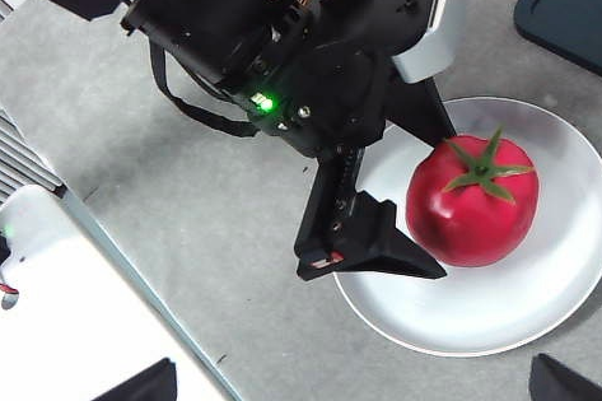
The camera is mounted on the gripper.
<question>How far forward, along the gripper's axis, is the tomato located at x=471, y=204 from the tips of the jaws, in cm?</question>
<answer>18.6 centimeters</answer>
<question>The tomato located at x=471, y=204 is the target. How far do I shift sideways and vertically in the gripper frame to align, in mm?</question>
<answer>right by 62 millimeters; down by 22 millimeters</answer>
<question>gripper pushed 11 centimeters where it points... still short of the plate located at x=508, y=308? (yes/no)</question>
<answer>yes</answer>
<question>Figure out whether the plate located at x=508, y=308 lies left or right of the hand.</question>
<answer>right</answer>
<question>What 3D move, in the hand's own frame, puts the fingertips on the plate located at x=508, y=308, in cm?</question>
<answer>right by 9.5 centimeters; down by 9.8 centimeters; forward by 21.0 centimeters</answer>
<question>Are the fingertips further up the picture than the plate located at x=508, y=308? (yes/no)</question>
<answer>no</answer>
